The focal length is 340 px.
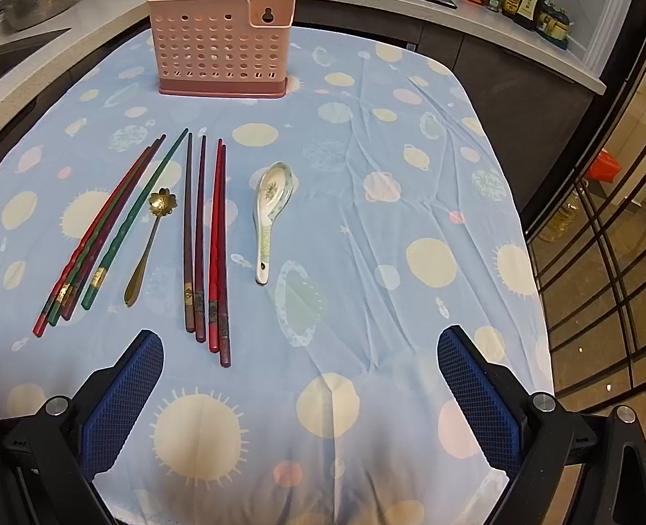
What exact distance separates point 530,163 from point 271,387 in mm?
1220

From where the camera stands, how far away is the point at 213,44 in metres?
0.342

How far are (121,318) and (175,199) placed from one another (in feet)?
0.408

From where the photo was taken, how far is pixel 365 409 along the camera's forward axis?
0.735ft

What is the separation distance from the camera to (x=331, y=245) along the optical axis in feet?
0.975

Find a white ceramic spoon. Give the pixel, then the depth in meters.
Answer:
(270,215), 0.303 meters

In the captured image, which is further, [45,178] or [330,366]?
[45,178]

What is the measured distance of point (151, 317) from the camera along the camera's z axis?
0.778ft

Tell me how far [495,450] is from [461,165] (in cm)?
38.1

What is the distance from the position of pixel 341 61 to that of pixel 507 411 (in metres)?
0.572

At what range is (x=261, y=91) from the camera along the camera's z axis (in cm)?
41.0

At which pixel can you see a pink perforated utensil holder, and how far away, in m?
(221, 42), 0.339 m

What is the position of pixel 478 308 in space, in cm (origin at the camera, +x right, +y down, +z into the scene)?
(14.0, 4.3, 28.3)

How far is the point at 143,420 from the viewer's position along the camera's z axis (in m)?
0.194

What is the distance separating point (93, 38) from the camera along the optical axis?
1.418 ft

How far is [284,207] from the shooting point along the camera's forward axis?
1.024ft

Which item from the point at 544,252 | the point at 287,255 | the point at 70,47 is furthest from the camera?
the point at 544,252

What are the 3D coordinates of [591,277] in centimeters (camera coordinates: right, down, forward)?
(119.0, 9.2, 115.5)

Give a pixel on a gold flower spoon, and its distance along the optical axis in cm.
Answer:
(149, 243), 27.2 cm

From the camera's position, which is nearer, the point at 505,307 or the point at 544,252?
the point at 505,307
